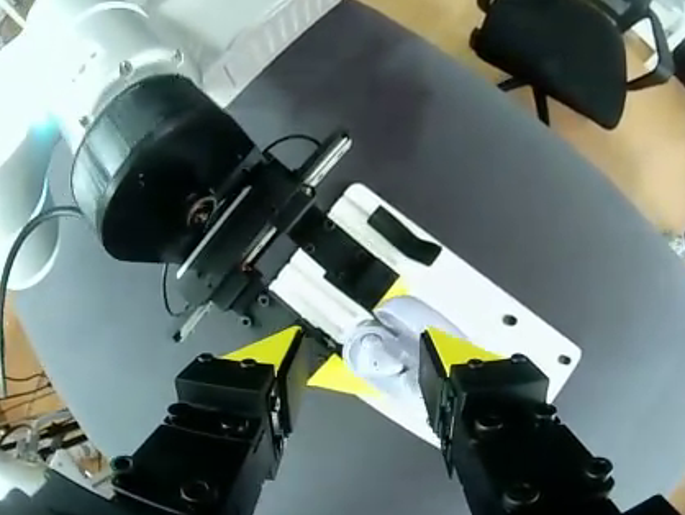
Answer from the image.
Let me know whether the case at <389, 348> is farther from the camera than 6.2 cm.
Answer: yes
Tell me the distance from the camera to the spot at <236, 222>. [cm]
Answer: 15.2 cm
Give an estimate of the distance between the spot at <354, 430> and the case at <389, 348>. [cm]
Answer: 21.8 cm
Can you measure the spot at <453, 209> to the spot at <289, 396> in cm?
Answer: 27.5 cm
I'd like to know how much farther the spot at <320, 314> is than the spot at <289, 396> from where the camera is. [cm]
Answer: 22.6 cm
